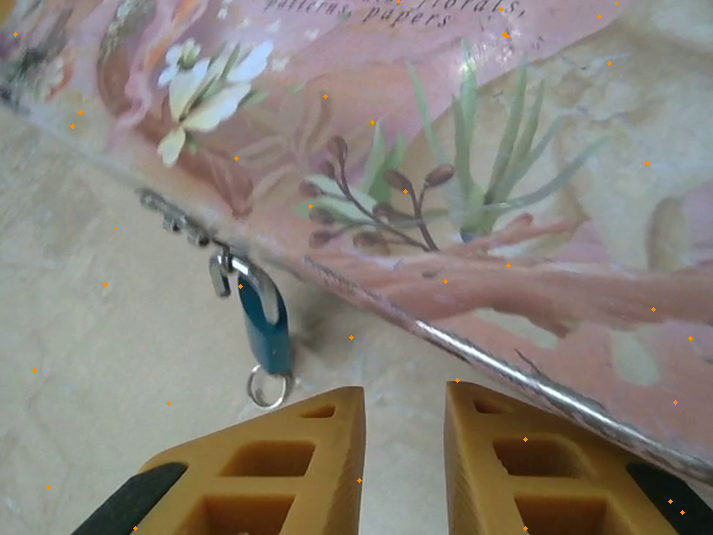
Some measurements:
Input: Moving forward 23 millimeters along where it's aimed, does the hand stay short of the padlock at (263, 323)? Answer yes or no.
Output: Yes.
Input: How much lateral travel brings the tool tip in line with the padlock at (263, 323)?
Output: 43 millimeters to the left.
